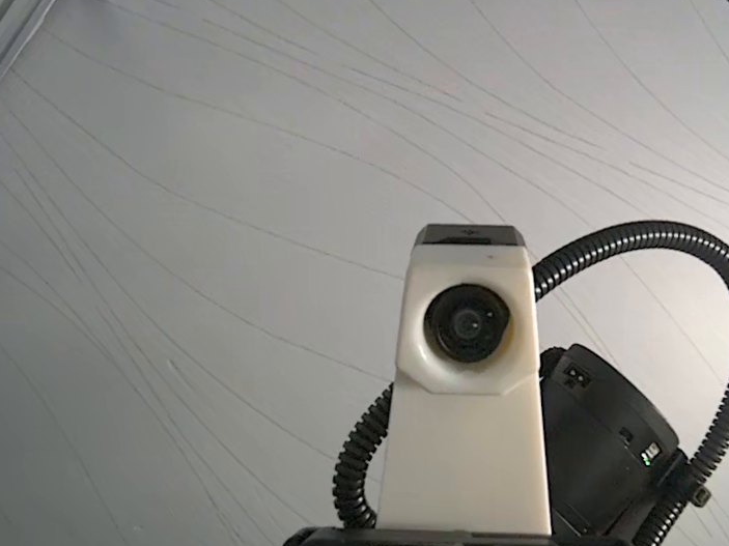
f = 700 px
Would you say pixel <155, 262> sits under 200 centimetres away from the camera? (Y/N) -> Y
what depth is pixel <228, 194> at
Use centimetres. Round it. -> roughly 76 centimetres
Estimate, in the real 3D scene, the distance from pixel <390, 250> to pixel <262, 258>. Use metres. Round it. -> roughly 0.13 metres
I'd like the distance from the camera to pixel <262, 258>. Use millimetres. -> roughly 751 millimetres
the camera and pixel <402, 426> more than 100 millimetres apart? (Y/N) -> Y
